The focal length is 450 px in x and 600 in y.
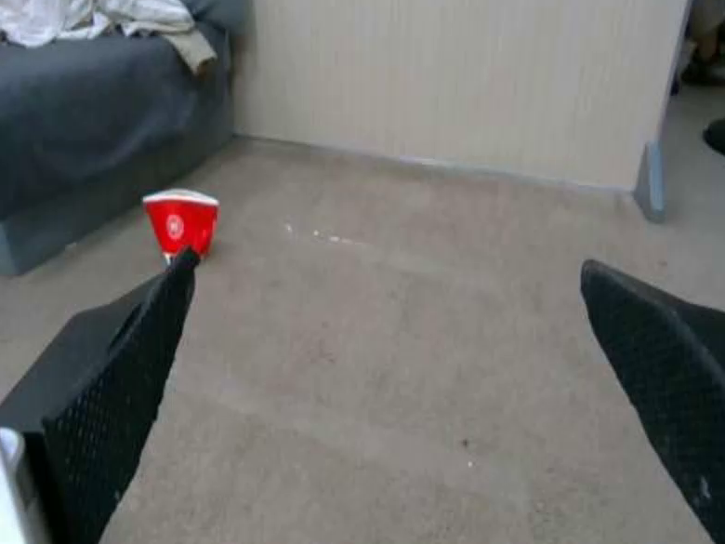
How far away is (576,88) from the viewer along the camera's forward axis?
1137 mm

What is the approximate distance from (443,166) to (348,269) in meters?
0.517

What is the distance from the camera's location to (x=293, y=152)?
1.370 m

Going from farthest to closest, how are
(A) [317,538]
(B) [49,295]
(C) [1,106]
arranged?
1. (B) [49,295]
2. (C) [1,106]
3. (A) [317,538]

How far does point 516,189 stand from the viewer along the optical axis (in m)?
1.192

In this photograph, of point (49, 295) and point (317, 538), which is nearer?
point (317, 538)

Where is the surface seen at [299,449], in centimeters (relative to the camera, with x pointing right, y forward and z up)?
(-8.0, 58.6, -17.2)

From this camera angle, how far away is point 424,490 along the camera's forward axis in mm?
542

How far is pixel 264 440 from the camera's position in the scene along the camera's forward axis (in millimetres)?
596

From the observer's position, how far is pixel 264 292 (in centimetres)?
84.3

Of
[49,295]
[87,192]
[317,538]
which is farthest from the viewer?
[87,192]

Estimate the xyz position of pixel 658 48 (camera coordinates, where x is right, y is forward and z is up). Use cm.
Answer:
(68.8, 106.1, 38.8)

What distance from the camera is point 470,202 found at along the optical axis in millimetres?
1133

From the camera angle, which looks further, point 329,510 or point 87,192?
point 87,192

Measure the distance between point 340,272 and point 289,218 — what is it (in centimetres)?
22.8

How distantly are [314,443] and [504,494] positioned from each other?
0.785 feet

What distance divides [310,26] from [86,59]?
58.1 cm

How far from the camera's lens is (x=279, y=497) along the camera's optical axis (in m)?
0.535

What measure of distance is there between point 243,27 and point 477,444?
109.0cm

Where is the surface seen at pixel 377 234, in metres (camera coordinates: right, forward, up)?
(0.036, 1.009, 0.061)

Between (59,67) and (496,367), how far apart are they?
35.24 inches

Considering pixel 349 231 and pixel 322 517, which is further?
pixel 349 231

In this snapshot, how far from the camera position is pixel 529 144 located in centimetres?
121.3
